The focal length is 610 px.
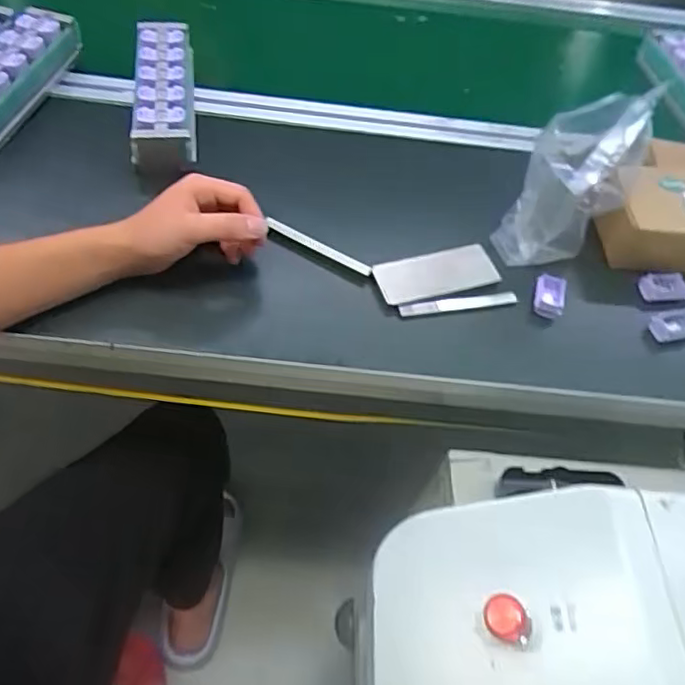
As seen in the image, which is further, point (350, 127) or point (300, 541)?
point (300, 541)

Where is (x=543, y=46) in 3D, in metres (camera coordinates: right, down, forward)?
(0.318, -0.468, 0.923)

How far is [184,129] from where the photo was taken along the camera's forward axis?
1.763 ft

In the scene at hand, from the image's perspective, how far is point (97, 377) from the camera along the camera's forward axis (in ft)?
1.693

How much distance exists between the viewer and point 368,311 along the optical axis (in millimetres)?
514

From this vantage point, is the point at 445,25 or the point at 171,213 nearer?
the point at 171,213

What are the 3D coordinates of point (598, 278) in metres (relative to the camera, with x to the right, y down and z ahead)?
(0.236, -0.061, 0.569)

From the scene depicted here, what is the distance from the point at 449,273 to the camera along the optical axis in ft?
1.763

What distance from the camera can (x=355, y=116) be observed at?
2.113 feet

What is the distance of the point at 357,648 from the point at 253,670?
0.182 metres

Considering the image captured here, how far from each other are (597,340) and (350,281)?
0.700 feet

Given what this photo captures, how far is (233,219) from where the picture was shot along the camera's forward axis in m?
0.460

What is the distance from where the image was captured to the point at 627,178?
538 mm

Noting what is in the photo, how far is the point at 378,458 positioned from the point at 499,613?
0.583 m

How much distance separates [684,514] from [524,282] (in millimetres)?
217

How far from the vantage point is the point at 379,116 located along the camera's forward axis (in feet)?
2.146

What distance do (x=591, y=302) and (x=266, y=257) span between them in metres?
0.292

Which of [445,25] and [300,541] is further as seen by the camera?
[300,541]

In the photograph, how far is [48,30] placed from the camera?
58.2 cm

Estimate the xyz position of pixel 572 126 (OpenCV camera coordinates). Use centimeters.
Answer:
(19.2, -18.1, 49.9)

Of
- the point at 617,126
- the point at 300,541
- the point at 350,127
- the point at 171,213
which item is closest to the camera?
the point at 171,213

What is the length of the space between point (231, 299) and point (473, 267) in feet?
0.708

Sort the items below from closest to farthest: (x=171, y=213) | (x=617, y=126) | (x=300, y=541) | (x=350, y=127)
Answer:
(x=171, y=213) < (x=617, y=126) < (x=350, y=127) < (x=300, y=541)
